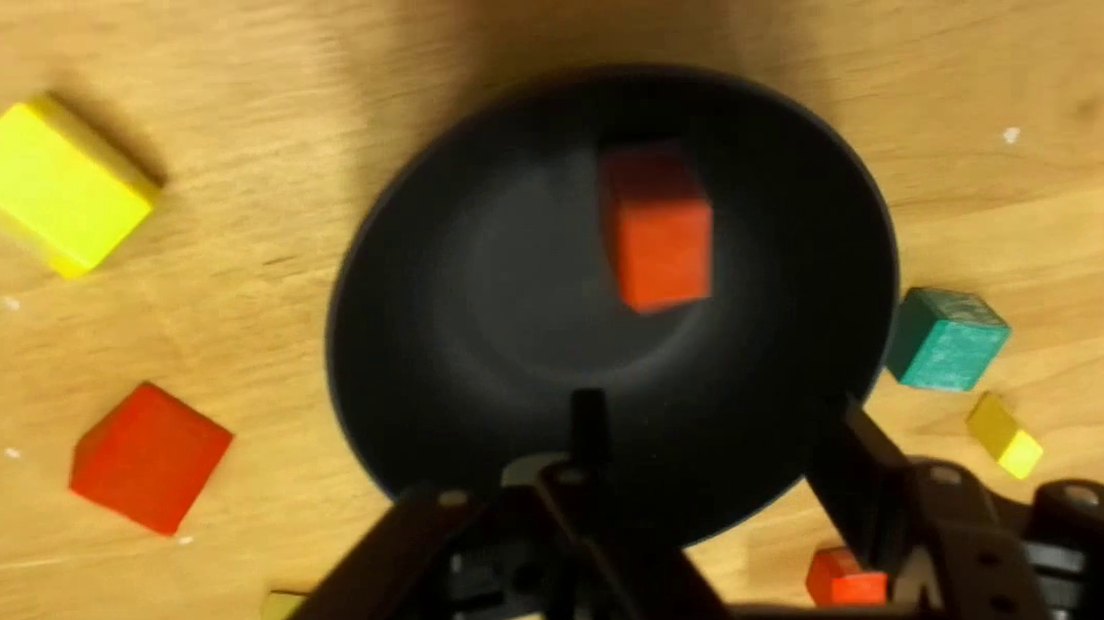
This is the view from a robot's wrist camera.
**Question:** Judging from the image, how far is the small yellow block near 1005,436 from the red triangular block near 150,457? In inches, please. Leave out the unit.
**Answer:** 13.8

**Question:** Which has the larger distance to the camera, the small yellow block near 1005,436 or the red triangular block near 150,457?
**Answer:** small yellow block

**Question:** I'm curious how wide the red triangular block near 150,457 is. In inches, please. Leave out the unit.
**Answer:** 1.8

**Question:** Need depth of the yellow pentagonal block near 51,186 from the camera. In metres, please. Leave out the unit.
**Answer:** 0.208

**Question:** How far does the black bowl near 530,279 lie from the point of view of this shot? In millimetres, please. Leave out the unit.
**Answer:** 279

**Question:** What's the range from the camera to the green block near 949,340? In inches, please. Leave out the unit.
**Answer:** 11.5

